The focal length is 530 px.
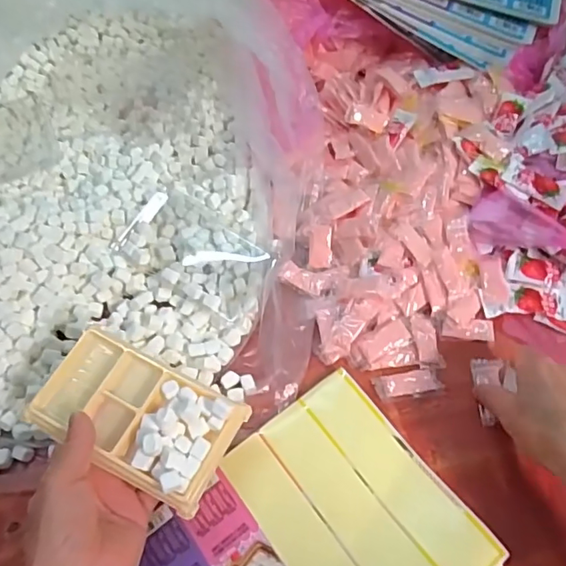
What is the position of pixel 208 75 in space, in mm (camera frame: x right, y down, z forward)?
(-87, -242, 609)

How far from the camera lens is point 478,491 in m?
0.386

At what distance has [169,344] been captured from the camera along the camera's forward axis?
1.436 feet

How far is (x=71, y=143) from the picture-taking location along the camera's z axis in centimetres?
54.9

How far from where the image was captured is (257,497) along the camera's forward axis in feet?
1.265

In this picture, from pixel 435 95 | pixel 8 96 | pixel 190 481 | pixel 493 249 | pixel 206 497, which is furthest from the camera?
pixel 8 96

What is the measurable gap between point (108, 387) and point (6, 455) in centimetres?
11.1

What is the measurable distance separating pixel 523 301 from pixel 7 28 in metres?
0.620

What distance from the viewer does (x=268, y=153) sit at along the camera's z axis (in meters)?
0.522

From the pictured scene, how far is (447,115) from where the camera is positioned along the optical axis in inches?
20.33

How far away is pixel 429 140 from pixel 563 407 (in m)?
0.286

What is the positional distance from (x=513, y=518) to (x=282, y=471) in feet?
0.546

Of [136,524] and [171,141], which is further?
[171,141]

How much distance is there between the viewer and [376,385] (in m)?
0.430

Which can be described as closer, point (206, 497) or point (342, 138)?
point (206, 497)

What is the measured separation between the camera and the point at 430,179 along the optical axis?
494 millimetres

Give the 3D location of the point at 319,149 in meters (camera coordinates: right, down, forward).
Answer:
(0.036, -0.134, 0.524)

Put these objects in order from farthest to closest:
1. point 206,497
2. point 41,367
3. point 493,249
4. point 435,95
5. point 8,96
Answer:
point 8,96, point 435,95, point 493,249, point 41,367, point 206,497

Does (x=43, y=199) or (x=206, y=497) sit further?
(x=43, y=199)

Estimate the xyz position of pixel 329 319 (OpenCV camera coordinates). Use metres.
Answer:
(0.040, 0.031, 0.453)

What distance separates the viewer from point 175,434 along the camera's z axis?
0.356 meters

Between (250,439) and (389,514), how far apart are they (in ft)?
0.374

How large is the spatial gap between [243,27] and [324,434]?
38.6 centimetres
